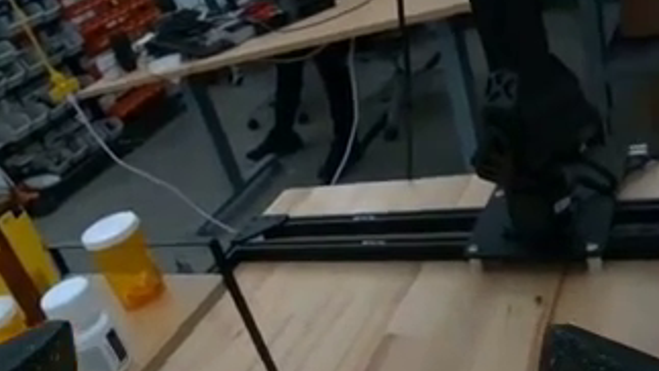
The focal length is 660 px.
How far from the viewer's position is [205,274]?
0.532 metres

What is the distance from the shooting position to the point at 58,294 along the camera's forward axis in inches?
15.79

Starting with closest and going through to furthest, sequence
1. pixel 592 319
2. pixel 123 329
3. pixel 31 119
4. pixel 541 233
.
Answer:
pixel 123 329, pixel 592 319, pixel 541 233, pixel 31 119

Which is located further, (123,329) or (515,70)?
(515,70)

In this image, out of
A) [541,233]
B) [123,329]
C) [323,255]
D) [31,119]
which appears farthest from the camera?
[31,119]

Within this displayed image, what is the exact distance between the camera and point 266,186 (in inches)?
126.12

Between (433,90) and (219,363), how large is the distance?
3132 millimetres

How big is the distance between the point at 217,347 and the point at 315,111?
119.60 inches

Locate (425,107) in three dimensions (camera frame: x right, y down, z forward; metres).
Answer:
(0.476, -0.393, 3.490)

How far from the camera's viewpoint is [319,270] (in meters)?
0.776

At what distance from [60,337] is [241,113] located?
3947 millimetres

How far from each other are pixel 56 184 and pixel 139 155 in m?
0.560

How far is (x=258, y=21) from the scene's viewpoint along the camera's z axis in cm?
263.9

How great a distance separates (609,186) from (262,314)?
37.5cm

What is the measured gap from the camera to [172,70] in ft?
8.387

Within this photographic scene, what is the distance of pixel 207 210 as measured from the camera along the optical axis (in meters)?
3.104

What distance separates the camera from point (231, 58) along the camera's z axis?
2.422 m

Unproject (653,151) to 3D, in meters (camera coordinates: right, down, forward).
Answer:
(0.352, -0.035, 0.766)

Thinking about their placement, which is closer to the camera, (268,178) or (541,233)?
(541,233)

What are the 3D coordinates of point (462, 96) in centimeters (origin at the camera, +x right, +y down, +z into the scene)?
(46.7, -31.4, 247.5)

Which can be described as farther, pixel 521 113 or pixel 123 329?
pixel 521 113

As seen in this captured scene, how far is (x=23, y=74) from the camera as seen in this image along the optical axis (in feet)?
12.922

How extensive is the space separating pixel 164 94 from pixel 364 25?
2.738 meters
